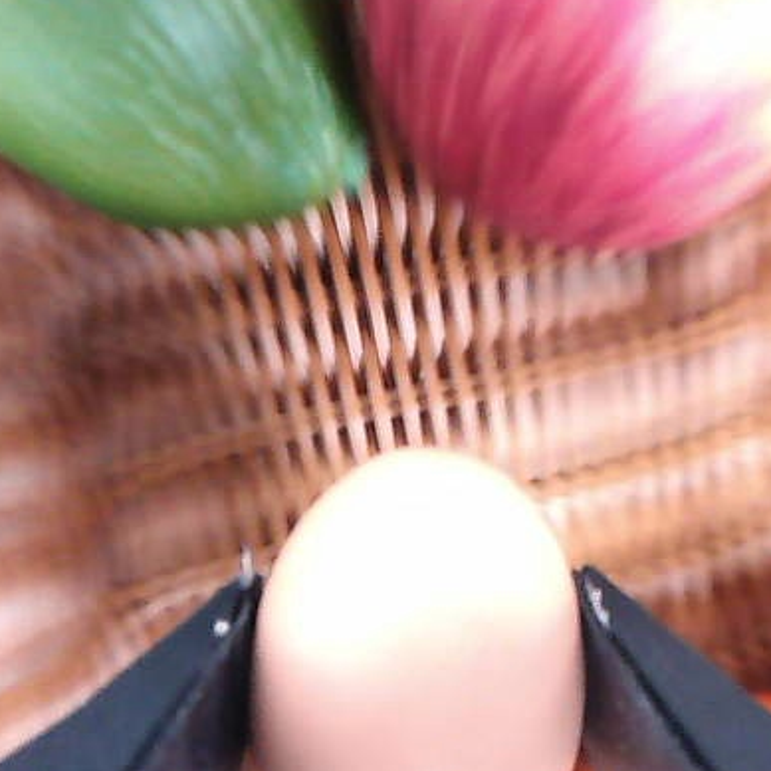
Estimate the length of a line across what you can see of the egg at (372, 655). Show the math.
Real size: about 4.0 cm
Edge pixels: (256, 655), (581, 655)
Apparent size = 581 - 256 = 325 px
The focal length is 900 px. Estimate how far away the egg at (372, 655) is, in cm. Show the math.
Depth = focal length * real size / apparent size = 900 * 4.0 / 325 = 11.1 cm
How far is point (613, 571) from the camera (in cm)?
18.6
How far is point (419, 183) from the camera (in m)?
0.180
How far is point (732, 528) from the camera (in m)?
0.187
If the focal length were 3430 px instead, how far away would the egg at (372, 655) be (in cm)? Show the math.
Depth = focal length * real size / apparent size = 3430 * 4.0 / 325 = 42.2 cm
